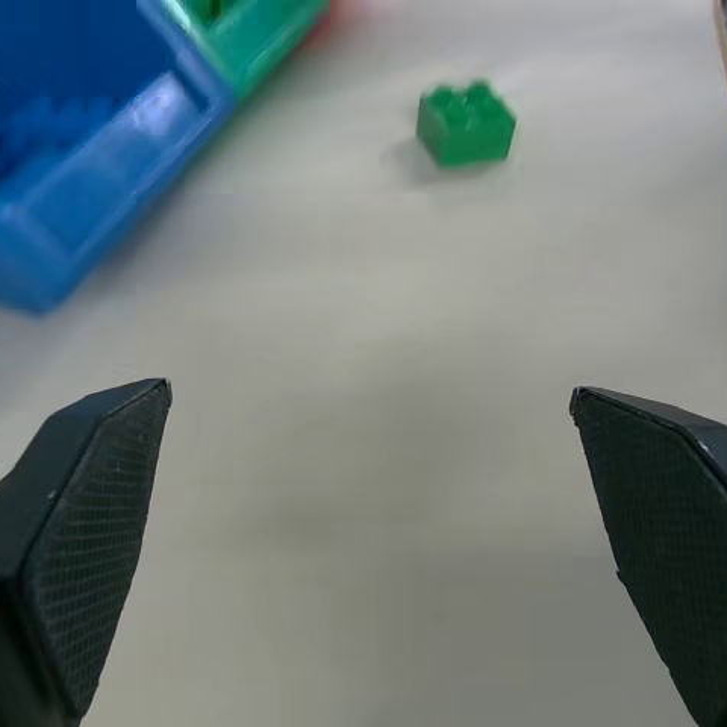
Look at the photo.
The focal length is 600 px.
Q: Say the green block seen at (x=244, y=37) is blown rightward. Does it drift toward the edge or the middle of the image?
A: The middle
Q: Would lifting the blue block seen at (x=8, y=152) straight up in the picture leave it on the left side of the image?
A: Yes
Q: In a mirror-image copy of this picture, where would the green single-stud brick seen at (x=467, y=127) be relative to the green block seen at (x=244, y=37): left or right?
A: Left
Q: If the blue block seen at (x=8, y=152) were nudged slightly to the left from the camera's view, would the blue block seen at (x=8, y=152) and the green single-stud brick seen at (x=467, y=127) end up closer together or further apart?
A: Further apart
